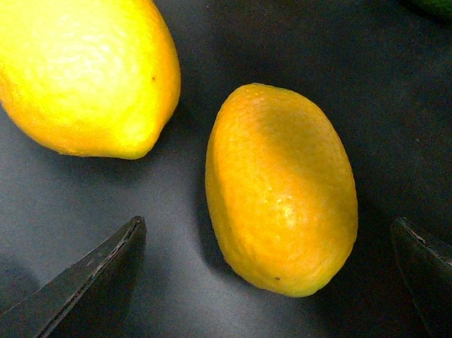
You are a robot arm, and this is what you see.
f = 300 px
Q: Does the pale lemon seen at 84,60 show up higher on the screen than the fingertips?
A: Yes.
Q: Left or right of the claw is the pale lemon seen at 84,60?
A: Left.
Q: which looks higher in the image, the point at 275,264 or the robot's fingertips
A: The robot's fingertips.
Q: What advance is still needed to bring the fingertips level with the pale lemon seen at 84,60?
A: Roughly 0.014 m.
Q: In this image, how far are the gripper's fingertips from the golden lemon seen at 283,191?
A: Roughly 0.018 m.
